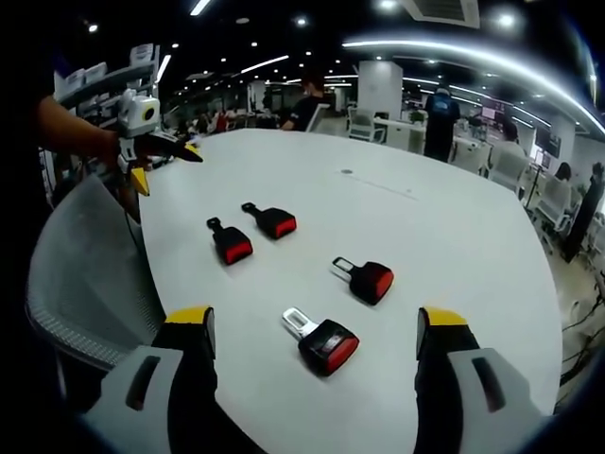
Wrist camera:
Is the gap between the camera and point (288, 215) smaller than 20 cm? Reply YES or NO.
NO
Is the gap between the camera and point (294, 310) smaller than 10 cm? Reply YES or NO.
NO
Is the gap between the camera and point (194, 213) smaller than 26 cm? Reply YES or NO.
NO
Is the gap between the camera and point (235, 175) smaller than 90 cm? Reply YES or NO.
YES
